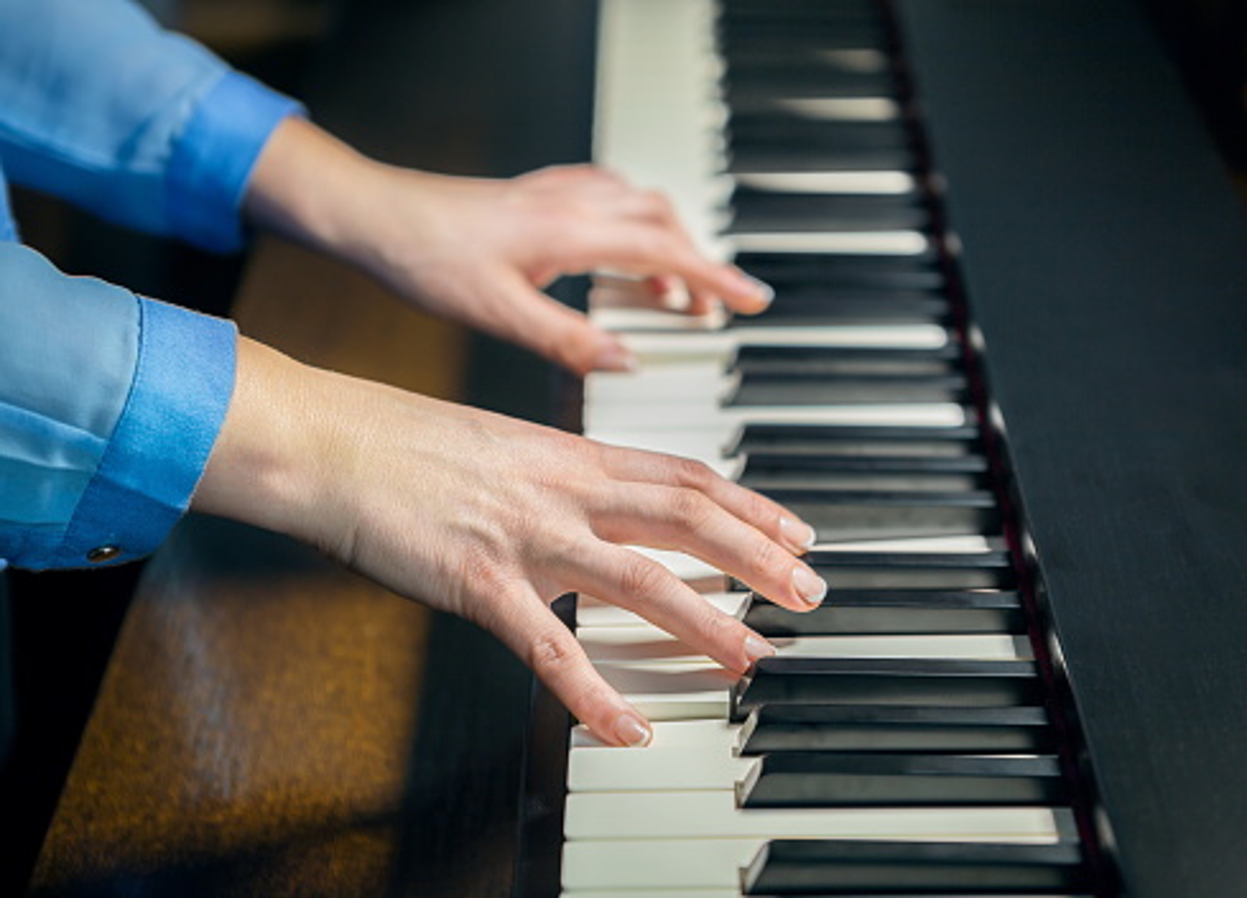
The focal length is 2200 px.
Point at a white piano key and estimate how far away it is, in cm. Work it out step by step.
Pixel: (789, 822)
Opposite edges: (564, 817), (1059, 827)
Span in pixels = sqrt((1059 - 564)^2 + (827 - 817)^2) = 495 px
Real span: about 14.3 cm
Depth = focal length * real span / span in pixels = 2200 * 14.3 / 495 = 63.6 cm
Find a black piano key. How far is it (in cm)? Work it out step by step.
Pixel: (901, 781)
Opposite edges: (738, 784), (1062, 779)
Span in pixels = sqrt((1062 - 738)^2 + (784 - 779)^2) = 324 px
Real span: about 9.4 cm
Depth = focal length * real span / span in pixels = 2200 * 9.4 / 324 = 63.8 cm
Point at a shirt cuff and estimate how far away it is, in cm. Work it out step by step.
Pixel: (156, 437)
Opposite edges: (103, 562), (207, 317)
Span in pixels = sqrt((207 - 103)^2 + (562 - 317)^2) = 266 px
Real span: about 8.1 cm
Depth = focal length * real span / span in pixels = 2200 * 8.1 / 266 = 67.0 cm
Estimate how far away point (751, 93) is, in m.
0.94
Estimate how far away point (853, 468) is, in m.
0.74
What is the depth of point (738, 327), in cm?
81.7
